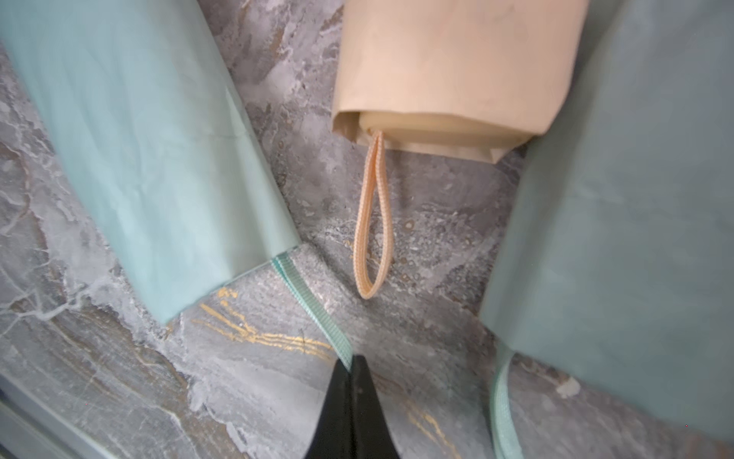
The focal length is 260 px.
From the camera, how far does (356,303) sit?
10.8cm

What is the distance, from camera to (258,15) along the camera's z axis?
11.0 centimetres

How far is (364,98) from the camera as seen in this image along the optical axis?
64 millimetres

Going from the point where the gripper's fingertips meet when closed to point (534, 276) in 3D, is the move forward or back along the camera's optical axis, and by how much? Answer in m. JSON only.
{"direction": "back", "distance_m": 0.032}

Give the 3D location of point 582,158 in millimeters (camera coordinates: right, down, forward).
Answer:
(54, -15, 61)

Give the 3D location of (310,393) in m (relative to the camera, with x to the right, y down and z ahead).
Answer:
(-0.019, 0.069, 0.114)

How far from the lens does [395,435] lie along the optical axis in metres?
0.11

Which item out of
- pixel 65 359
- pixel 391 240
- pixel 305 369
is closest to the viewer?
pixel 391 240

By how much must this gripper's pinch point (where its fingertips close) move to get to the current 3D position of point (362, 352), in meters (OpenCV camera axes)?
(0.003, -0.001, 0.014)

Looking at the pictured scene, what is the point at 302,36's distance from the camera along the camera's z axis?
0.11 m

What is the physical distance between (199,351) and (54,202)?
10.7 centimetres

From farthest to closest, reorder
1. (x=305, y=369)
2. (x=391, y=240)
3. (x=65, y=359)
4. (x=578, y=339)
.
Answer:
(x=65, y=359), (x=305, y=369), (x=391, y=240), (x=578, y=339)

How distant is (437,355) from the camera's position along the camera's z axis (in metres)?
0.10

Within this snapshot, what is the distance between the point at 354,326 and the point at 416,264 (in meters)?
0.04

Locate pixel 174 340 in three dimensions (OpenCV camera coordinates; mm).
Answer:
(-87, 52, 125)

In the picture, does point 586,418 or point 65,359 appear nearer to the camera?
point 586,418

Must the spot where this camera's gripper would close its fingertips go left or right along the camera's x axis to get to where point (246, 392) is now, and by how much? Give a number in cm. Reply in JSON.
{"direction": "left", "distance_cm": 5.1}

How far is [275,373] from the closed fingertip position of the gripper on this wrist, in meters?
0.04

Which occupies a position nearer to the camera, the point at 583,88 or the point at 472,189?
the point at 583,88

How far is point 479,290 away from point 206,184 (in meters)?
0.11

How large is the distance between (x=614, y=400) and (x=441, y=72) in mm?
125

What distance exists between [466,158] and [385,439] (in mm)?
88

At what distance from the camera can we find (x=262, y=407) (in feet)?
0.39

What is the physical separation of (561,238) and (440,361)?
0.07 metres

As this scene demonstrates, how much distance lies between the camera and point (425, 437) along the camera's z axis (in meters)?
0.11

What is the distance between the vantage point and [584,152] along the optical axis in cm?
6.1

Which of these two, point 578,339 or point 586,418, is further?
point 586,418
